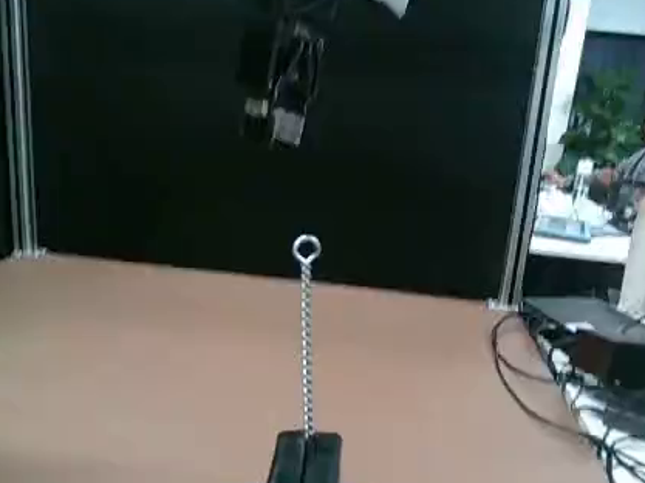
Operator: Looking at this photo, what's the depth of point 438,42?
(1) 1.77 metres
(2) 1.23 metres
(3) 3.69 metres
(4) 2.56 metres
Robot: 2
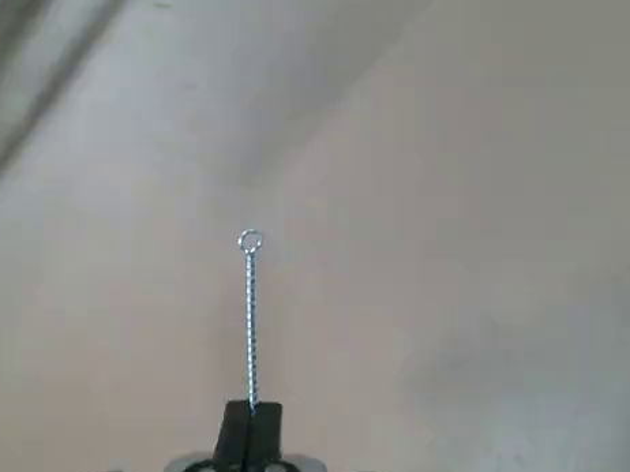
Operator: Looking at this photo, what's the depth of point 468,439?
(1) 0.23 metres
(2) 0.12 metres
Robot: 1
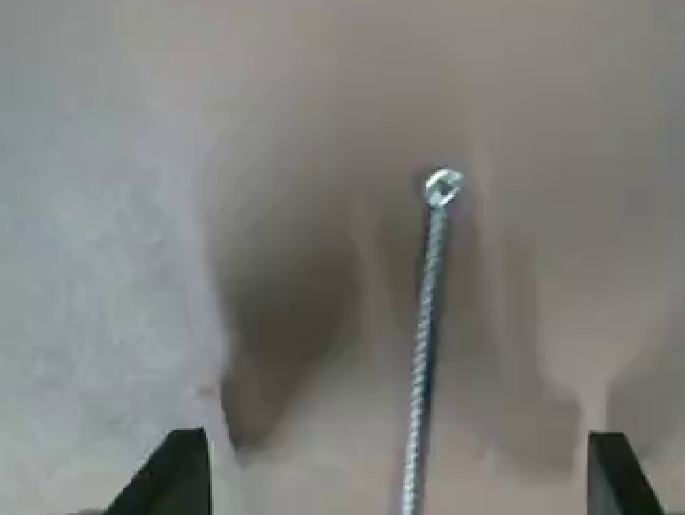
Operator: Looking at this photo, what's the depth of the brush located at 426,303?
(1) 0.15 metres
(2) 0.07 metres
Robot: 1
